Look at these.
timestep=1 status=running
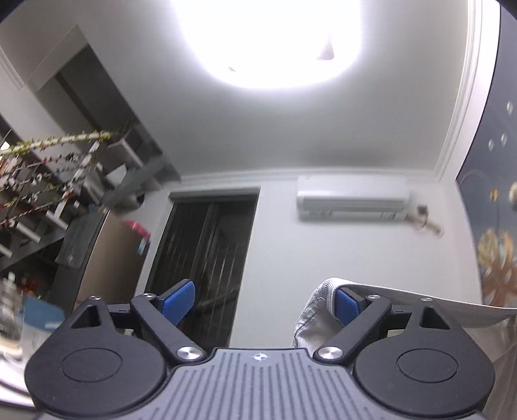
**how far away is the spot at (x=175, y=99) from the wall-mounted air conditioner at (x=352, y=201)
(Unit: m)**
1.37 meters

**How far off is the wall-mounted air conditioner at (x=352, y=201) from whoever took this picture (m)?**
1.51 meters

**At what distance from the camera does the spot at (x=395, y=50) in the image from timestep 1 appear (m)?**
0.88 meters

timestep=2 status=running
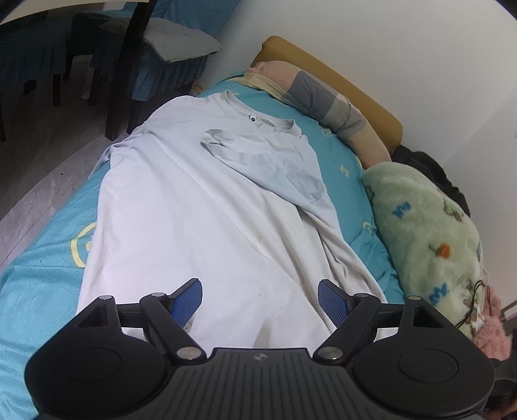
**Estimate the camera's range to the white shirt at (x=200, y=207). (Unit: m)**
0.29 meters

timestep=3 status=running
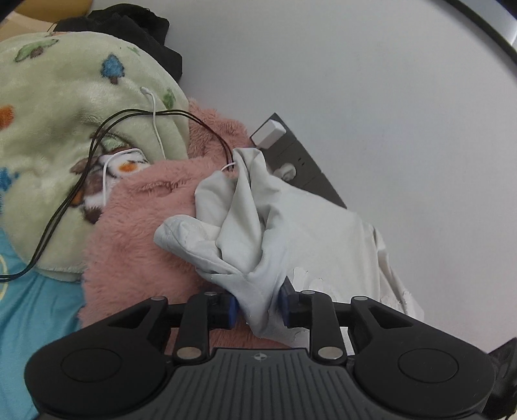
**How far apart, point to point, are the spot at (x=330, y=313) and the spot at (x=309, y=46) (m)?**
0.54 meters

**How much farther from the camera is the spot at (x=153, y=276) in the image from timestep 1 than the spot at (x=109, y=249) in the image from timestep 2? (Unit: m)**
1.78 meters

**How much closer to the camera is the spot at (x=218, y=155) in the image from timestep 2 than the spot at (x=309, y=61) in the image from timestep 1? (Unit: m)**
0.69 meters

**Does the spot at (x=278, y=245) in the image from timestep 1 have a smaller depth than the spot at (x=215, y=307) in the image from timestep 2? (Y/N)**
N

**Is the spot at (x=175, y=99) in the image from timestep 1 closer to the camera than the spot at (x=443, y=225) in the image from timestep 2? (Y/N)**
N

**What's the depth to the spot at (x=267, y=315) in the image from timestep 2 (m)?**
0.26 meters

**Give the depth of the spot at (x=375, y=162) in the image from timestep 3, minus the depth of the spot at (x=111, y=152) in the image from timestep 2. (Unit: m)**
0.08 meters

